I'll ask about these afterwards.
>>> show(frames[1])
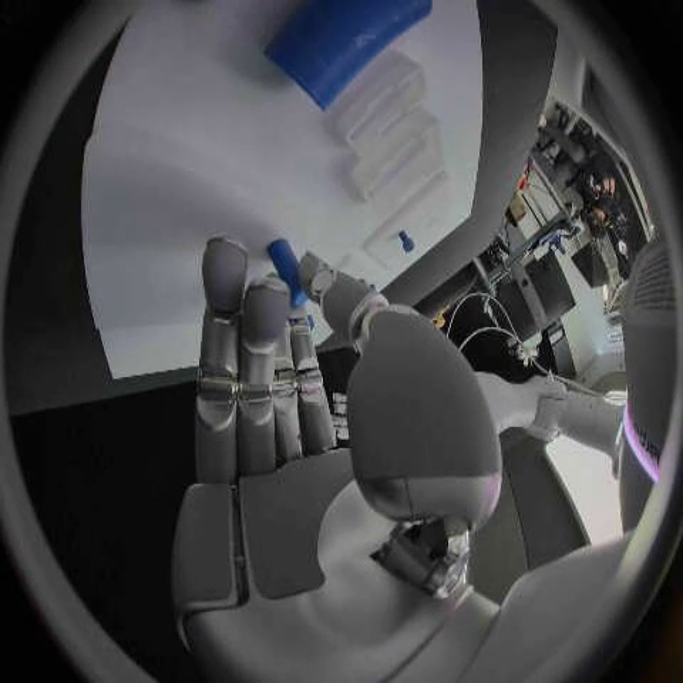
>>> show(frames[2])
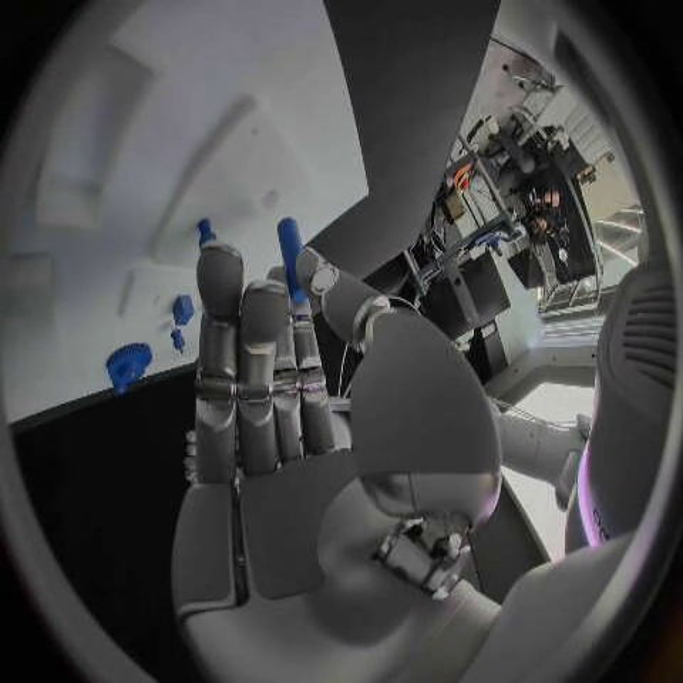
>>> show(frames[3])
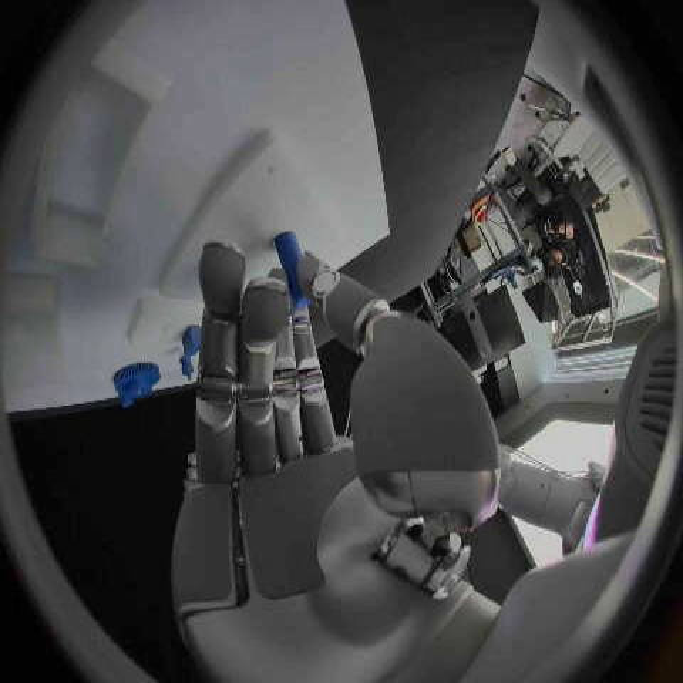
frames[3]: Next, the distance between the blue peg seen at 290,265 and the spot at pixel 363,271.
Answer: 0.177 meters.
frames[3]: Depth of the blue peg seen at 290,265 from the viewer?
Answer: 0.116 meters.
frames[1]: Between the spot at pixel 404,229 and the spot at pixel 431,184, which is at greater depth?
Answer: The spot at pixel 404,229.
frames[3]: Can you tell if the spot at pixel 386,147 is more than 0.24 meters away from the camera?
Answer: No.
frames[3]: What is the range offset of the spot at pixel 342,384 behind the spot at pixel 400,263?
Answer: 1.871 meters.
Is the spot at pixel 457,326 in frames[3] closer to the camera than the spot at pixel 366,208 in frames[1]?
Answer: No.
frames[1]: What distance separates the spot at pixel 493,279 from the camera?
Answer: 0.939 meters.
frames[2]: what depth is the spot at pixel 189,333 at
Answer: 0.225 meters.
